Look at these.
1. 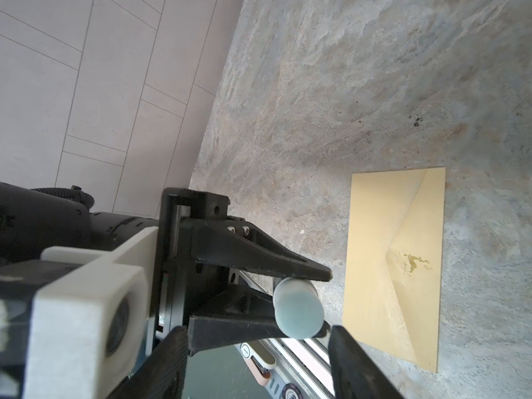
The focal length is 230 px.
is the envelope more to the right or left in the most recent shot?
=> right
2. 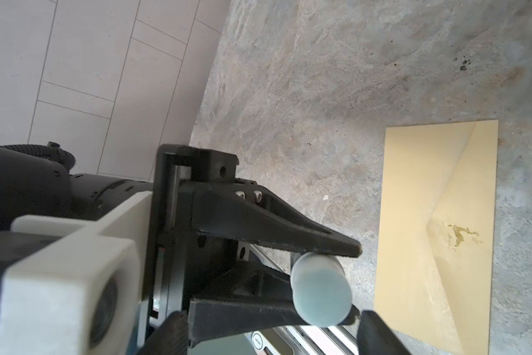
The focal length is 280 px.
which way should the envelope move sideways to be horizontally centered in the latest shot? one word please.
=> left
